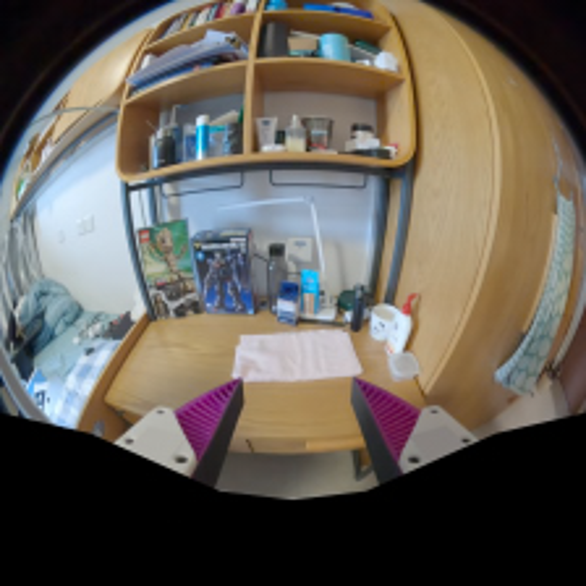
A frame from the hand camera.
Which is at less depth: the wooden desk near (x=184, y=354) or the wooden panel near (x=472, y=236)? The wooden panel is the nearer one.
What would a ruler say the white towel near (x=299, y=354) is, lengthwise, in millimeters? Around 357 millimetres, longest side.
I'd like the distance from the camera to the white mug near (x=380, y=323). [millimeters] Approximately 666 millimetres.
Looking at this photo, what's the depth of the white towel near (x=299, y=354), in millimeters? 656 millimetres or so.
How long would a straight line from the wooden panel near (x=472, y=236) to the wooden desk near (x=184, y=354) be, in millimeters? roughly 819 millimetres
Could you tell me how far apart the white towel near (x=299, y=354) and the white mug near (x=380, y=323) really are, in millimeters? Straight line: 265 millimetres.
